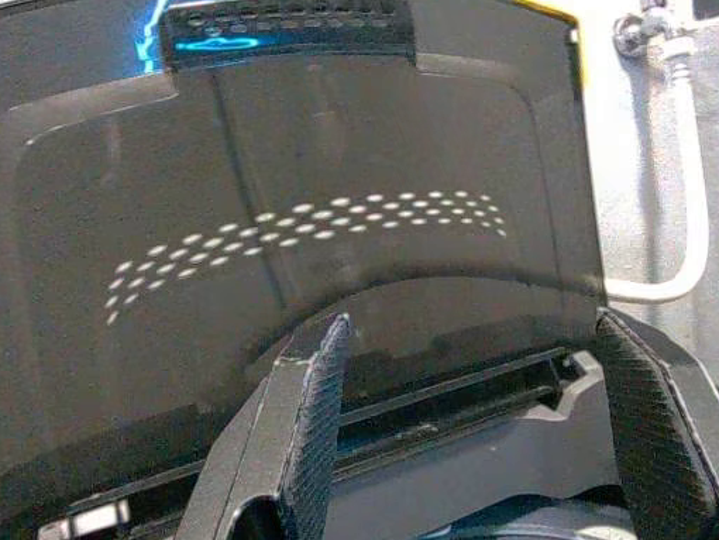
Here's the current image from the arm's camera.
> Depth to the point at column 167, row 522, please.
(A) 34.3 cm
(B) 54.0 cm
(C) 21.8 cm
A
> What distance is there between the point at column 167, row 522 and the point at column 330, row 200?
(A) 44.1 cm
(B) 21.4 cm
B
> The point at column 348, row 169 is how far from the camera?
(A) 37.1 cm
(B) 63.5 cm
A
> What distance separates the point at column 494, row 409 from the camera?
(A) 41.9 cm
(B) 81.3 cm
A
